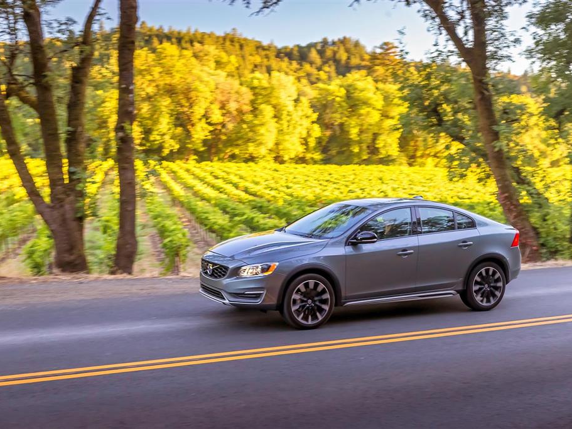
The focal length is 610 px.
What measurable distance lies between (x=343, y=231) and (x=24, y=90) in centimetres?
889

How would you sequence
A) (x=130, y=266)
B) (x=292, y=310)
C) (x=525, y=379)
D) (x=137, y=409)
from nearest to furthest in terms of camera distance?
(x=137, y=409) < (x=525, y=379) < (x=292, y=310) < (x=130, y=266)

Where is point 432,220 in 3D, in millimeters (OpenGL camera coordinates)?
(2137, -82, -8935)

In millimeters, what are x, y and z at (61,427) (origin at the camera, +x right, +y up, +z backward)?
(-1773, -1684, -4831)

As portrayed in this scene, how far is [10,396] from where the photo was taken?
545 cm

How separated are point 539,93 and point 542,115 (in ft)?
2.20

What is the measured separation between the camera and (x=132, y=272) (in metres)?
13.7

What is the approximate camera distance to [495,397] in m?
5.73

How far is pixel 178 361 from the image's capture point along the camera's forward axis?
6505 millimetres

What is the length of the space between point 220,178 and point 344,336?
157ft

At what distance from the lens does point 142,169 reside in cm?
1419

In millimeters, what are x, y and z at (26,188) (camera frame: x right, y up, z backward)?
(-5466, 541, -12830)

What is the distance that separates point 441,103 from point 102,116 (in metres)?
11.7

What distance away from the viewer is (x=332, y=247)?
26.4 ft

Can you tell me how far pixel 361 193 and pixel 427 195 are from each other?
5149 mm

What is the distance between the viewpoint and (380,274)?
27.3 ft

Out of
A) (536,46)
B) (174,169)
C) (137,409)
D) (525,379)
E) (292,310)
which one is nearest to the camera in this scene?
(137,409)

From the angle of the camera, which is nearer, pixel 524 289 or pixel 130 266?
pixel 524 289

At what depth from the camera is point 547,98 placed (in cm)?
1847

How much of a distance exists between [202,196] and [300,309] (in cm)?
3509

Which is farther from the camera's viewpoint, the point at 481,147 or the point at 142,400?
the point at 481,147

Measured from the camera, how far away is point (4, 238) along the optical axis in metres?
22.7
